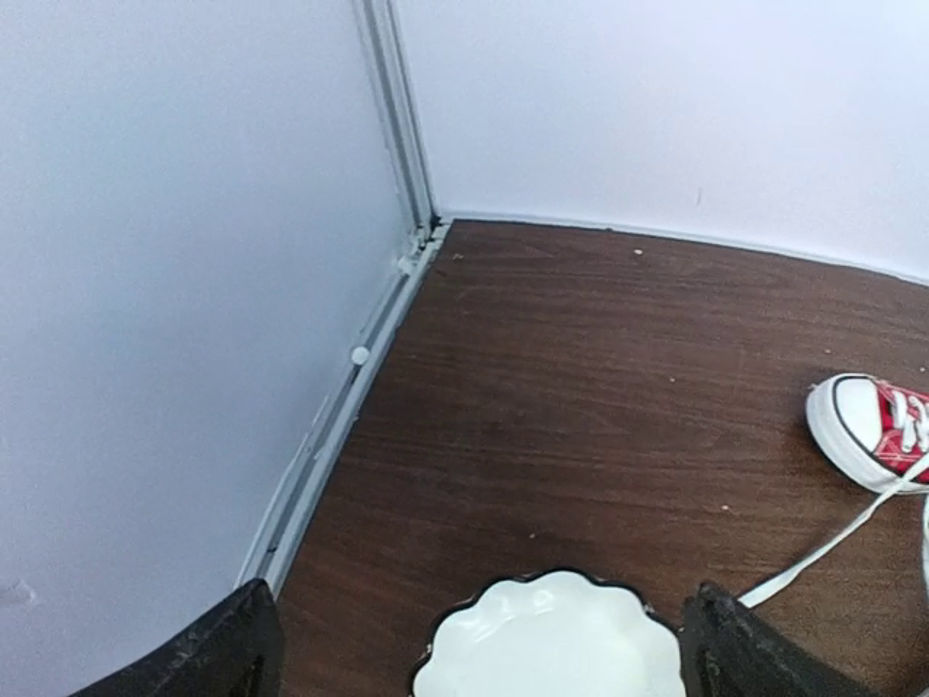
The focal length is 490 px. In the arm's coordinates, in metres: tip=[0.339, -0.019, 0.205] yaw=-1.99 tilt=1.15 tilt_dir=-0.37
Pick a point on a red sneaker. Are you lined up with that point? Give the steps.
Red sneaker: at (868, 424)
Spot straight below the gripper: (513, 674)
Error right in the image ~ 0.251 m
Error up in the image ~ 0.119 m
Image right, in the arm's axes = (cos(yaw), sin(yaw)) = (cos(-1.99), sin(-1.99)) = (-0.407, -0.913)
Image up, in the arm's axes = (-sin(yaw), cos(yaw)) = (0.913, -0.407)
Move = error right * image right + error up * image up = 0.251 * (-0.407, -0.913) + 0.119 * (0.913, -0.407) = (0.006, -0.278) m
Target = tip + move = (0.339, -0.019) + (0.006, -0.278) = (0.345, -0.297) m
Length of the move = sqrt(0.006**2 + (-0.278)**2) = 0.278 m
Lined up (within 0.02 m)? 0.278 >= 0.02, so no
